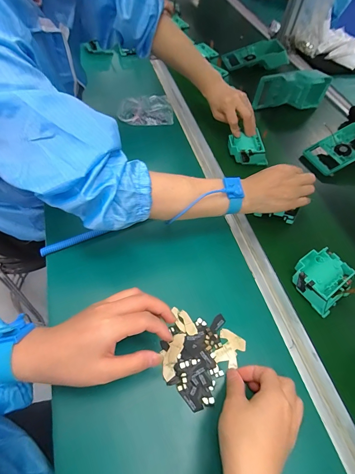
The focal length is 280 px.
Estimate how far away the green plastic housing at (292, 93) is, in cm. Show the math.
Edge pixels: (255, 91), (327, 89)
Real span ≈ 17.9 cm
Span in the image = √((327 - 255)² + (91 - 89)²) = 72 px
Distance from the camera = focal length · real span / span in the image = 280 · 17.9 / 72 = 69.6 cm
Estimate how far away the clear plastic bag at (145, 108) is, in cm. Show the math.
Edge pixels: (117, 110), (173, 110)
Real span ≈ 12.5 cm
Span in the image = 173 - 117 = 56 px
Distance from the camera = focal length · real span / span in the image = 280 · 12.5 / 56 = 62.5 cm
